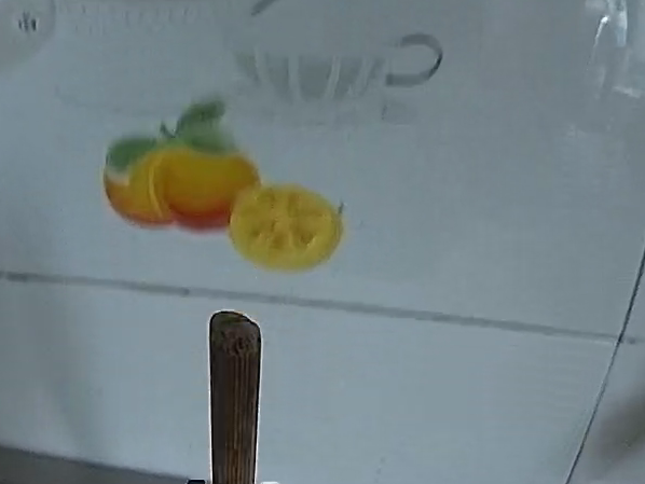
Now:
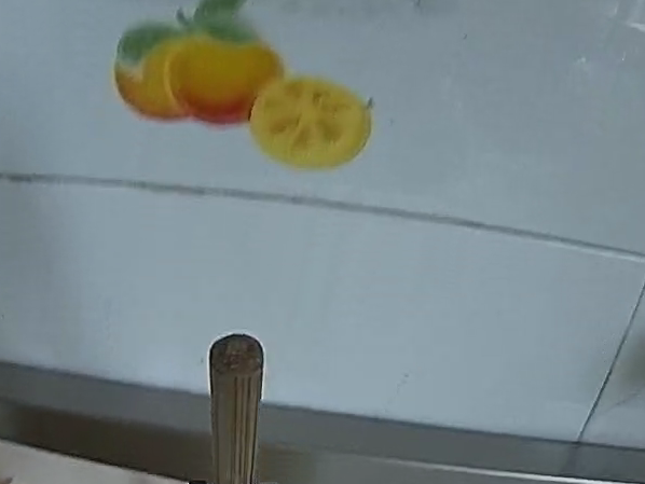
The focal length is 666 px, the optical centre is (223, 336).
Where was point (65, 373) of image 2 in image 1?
[61, 458]
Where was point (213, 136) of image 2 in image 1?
[195, 240]
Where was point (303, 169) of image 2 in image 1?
[280, 270]
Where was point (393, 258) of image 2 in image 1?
[366, 351]
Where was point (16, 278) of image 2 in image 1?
[15, 369]
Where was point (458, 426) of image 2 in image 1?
out of view
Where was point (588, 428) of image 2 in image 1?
out of view
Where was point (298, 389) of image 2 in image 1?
[281, 474]
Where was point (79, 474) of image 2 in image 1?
out of view
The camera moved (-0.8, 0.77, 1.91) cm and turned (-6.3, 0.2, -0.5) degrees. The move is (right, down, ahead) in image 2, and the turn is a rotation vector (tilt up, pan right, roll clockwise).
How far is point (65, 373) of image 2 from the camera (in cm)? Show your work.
In image 1: (61, 458)
Lens distortion: small
Corrected for the turn = (61, 458) rotated by (6.3, -0.2, 0.5) degrees = (60, 382)
Shift in y = 382 - 373 = 9 px, too small to triangulate
Depth by eye ≈ 34.1 cm
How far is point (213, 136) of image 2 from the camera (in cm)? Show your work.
In image 1: (195, 240)
Lens distortion: too large to triangulate
Depth by eye ≈ 25.1 cm
